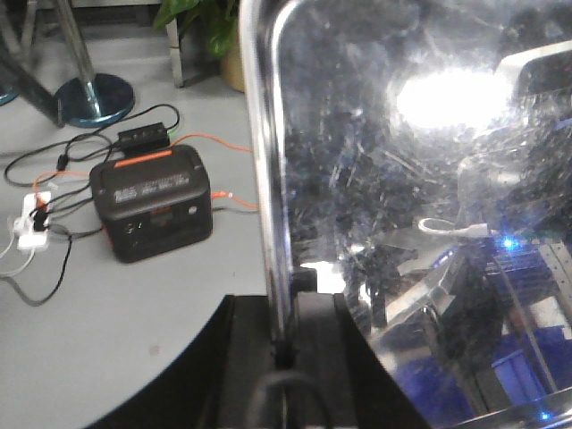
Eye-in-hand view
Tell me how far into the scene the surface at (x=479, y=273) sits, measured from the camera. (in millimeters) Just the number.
173
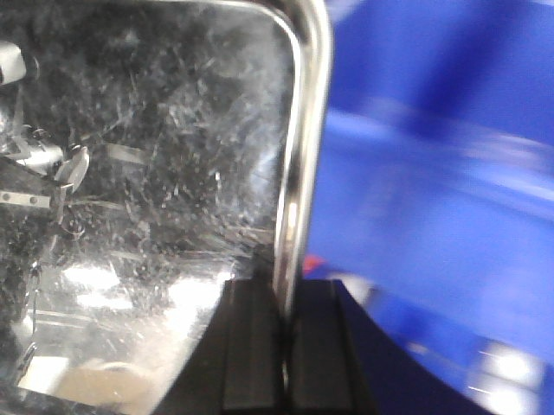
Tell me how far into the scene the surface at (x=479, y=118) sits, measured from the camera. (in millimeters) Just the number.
553
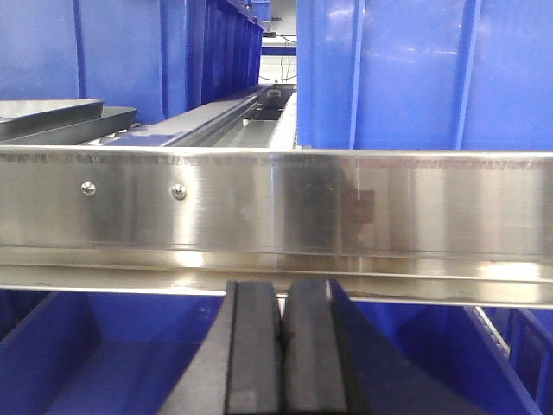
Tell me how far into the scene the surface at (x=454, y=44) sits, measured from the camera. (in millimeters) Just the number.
261
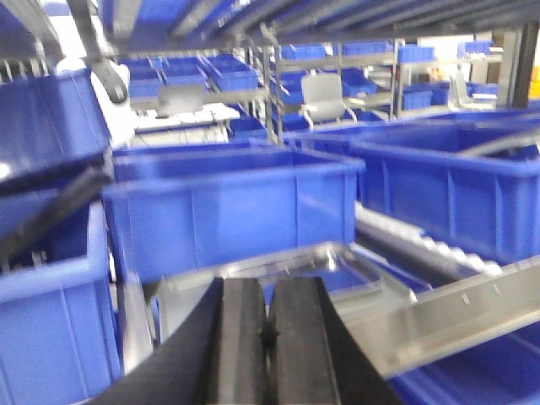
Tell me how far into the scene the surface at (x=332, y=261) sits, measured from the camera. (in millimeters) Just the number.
754
